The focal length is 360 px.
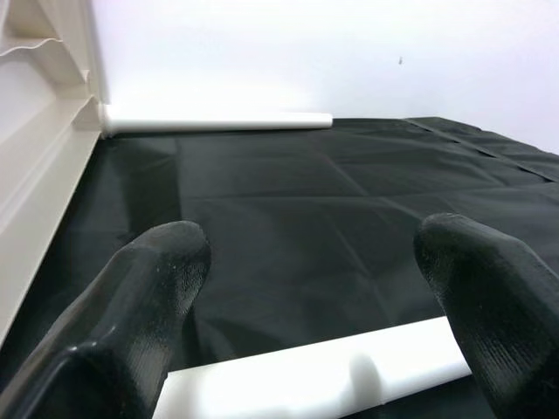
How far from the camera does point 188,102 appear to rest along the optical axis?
59.6 cm

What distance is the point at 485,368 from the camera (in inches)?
2.81

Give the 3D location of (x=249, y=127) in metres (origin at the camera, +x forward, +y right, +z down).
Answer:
(0.599, -0.055, -0.135)

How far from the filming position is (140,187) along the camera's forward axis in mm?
370

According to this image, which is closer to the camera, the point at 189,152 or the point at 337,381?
the point at 337,381

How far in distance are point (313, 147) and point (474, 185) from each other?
0.223m

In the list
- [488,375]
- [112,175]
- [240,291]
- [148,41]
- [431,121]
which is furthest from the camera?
[431,121]

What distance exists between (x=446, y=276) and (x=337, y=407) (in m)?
0.092

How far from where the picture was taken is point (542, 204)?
388 millimetres

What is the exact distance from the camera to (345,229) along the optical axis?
1.031 ft

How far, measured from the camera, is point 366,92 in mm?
688

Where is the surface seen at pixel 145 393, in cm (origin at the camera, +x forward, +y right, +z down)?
(6.4, -2.5, 3.4)

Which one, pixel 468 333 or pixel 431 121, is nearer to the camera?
pixel 468 333

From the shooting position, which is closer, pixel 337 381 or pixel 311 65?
pixel 337 381

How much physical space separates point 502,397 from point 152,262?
0.235ft

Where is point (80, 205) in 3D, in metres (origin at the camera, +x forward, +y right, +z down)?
(0.323, -0.184, -0.002)

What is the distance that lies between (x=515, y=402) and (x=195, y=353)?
156 millimetres

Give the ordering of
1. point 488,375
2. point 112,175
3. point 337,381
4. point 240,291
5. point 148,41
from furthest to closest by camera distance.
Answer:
1. point 148,41
2. point 112,175
3. point 240,291
4. point 337,381
5. point 488,375

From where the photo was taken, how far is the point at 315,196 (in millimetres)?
371

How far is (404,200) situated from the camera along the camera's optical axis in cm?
37.6

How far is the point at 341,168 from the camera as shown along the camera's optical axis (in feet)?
1.480

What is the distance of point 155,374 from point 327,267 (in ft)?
0.666

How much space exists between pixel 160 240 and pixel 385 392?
128 mm
